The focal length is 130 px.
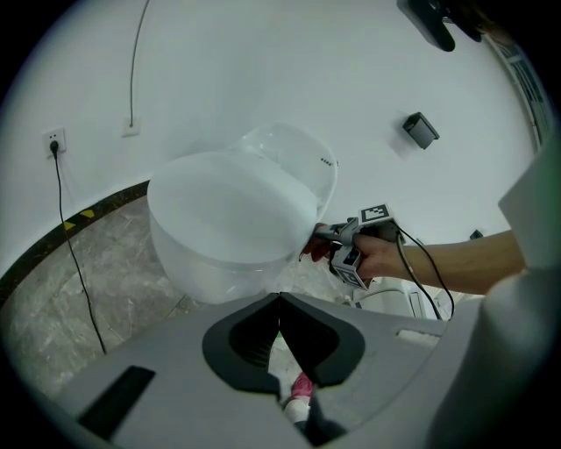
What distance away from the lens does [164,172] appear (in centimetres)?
19.6

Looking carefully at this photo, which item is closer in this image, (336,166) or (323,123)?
(336,166)

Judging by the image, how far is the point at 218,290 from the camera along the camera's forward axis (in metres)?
0.230

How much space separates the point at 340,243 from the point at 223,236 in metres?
0.250

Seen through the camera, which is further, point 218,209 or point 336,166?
point 336,166

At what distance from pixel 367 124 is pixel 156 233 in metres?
0.959

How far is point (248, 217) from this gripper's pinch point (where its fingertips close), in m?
0.151

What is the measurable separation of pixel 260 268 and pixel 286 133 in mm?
498

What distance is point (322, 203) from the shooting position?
0.438 meters

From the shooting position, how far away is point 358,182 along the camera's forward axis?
71.0cm

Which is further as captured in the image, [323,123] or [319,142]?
[323,123]

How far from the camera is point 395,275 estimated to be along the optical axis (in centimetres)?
16.6

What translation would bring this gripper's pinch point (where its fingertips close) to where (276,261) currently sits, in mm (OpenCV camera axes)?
(-13, 6, 102)

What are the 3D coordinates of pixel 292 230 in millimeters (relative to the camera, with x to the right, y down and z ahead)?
(26, 10, 271)

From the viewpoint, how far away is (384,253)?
0.184m

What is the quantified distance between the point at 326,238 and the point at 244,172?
262 mm

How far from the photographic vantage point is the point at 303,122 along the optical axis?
643mm

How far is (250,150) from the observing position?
45.1 cm

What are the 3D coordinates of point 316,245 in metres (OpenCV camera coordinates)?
(0.096, 0.053, 0.342)

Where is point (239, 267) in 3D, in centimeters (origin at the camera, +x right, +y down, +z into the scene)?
(-5.5, 5.8, 17.5)

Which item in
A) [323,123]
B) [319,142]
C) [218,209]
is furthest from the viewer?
[323,123]

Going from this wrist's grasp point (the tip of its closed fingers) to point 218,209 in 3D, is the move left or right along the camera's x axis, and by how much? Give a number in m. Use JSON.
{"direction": "left", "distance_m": 0.108}

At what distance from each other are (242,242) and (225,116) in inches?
38.72

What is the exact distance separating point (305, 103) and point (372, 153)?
1.570 ft

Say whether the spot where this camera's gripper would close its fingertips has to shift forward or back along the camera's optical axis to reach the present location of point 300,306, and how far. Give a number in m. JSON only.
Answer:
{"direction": "back", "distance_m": 0.031}

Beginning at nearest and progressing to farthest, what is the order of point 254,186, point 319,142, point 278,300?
point 278,300 < point 254,186 < point 319,142

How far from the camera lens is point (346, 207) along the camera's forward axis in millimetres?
799
